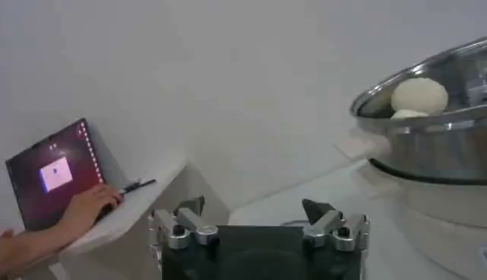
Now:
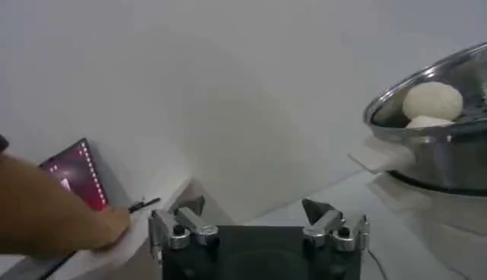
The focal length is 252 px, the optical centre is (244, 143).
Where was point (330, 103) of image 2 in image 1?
[325, 95]
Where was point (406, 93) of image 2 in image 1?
[395, 88]
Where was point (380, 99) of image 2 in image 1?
[369, 92]
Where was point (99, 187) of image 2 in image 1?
[97, 167]
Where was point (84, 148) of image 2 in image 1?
[83, 128]
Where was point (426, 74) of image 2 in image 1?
[414, 70]
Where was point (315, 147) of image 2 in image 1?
[308, 137]
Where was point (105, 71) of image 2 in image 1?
[106, 53]
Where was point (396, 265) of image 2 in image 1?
[372, 249]
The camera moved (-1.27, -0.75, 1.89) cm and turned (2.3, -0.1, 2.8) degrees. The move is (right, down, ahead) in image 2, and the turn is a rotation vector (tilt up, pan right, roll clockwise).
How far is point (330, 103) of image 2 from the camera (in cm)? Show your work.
Same point in image 1: (325, 95)
Lens distortion: small
Corrected for the turn = (325, 95) rotated by (-2.3, 0.1, -2.8) degrees = (323, 102)
Shift in x = 323 − 330 = -7 px, too small to triangulate
Depth ≈ 63.9 cm
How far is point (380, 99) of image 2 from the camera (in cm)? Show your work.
Same point in image 1: (369, 92)
Lens distortion: small
Corrected for the turn = (369, 92) rotated by (-2.3, 0.1, -2.8) degrees = (366, 96)
Shift in x = 366 − 380 = -14 px
Pixels from centre = 366 − 244 = 122 px
Depth = (focal length × move right − pixels from centre × move ahead) ÷ shift = (252 × (-1.27) − 122 × 1.89) ÷ (-14) = (-320.04 − 230.58) ÷ (-14) = -550.62 ÷ (-14) = 39.3 cm
